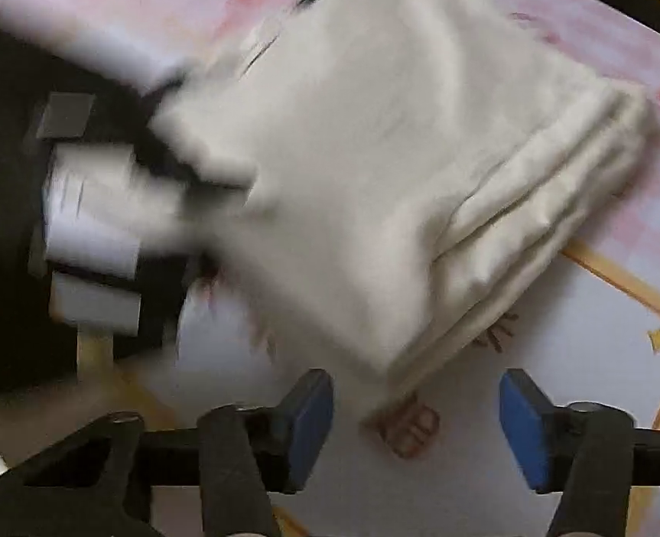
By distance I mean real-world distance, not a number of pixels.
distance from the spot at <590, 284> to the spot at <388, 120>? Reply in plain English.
The distance separating the spot at <590, 284> and the spot at <388, 120> is roughly 14.4 centimeters.
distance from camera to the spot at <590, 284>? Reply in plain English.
The range from the camera to the spot at <590, 284> is 26.9 centimeters.
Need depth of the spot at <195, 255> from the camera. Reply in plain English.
The distance from the camera to the spot at <195, 255> is 20.6 centimeters.
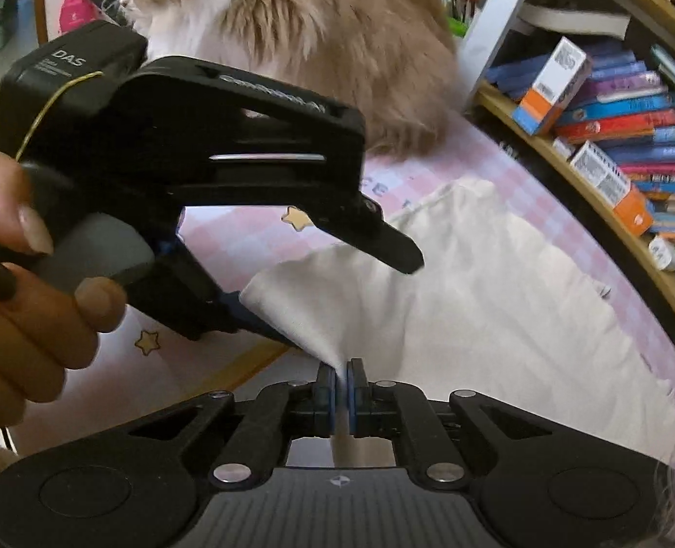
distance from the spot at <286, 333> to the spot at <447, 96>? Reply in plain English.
The distance separating the spot at <286, 333> and the spot at <447, 96> is roughly 28.6 centimeters.
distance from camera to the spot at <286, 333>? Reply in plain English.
The range from the camera to the spot at <286, 333> is 15.7 centimeters.
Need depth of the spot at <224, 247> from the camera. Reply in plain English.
The distance from the camera to the spot at <224, 247> is 24.2 centimeters.
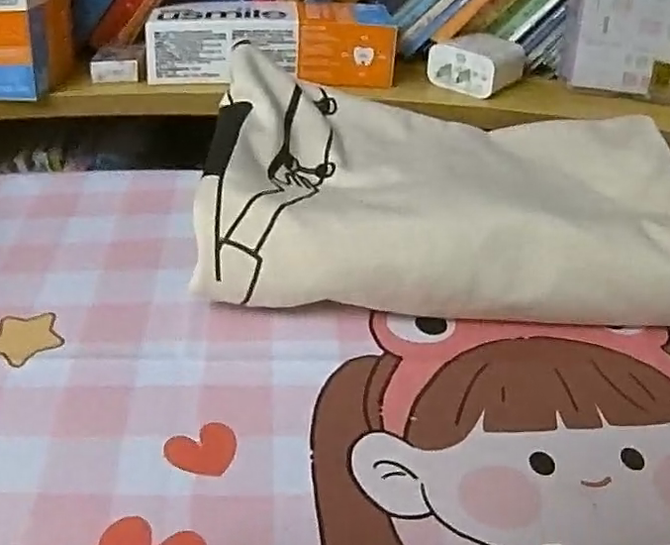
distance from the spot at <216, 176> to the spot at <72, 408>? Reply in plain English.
The distance separating the spot at <216, 176> and the spot at <72, 408> is roughly 11.0 centimeters.
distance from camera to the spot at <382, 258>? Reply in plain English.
The range from the camera to the spot at <382, 258> is 28.3 centimeters.
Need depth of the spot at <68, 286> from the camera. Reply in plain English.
The distance from the camera to the spot at <68, 286> is 31.4 centimeters.
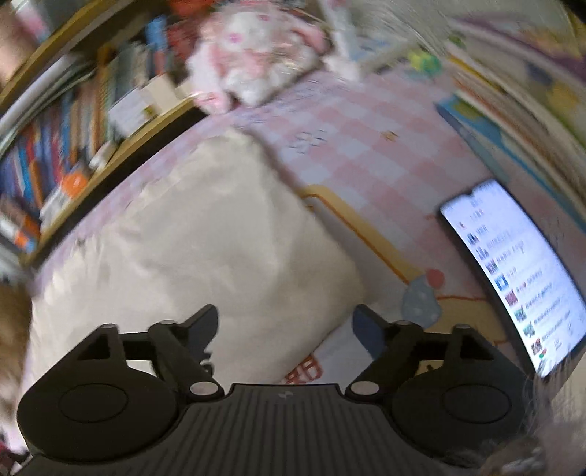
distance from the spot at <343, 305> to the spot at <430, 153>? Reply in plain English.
The distance separating the spot at <343, 305> and the spot at <430, 153> is roughly 17.9 centimeters.
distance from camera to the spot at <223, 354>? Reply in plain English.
The range from the camera to the spot at <223, 354> is 20.5 centimeters.
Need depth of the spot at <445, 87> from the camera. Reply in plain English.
The distance from the camera to the spot at <445, 87> is 28.7 centimeters.
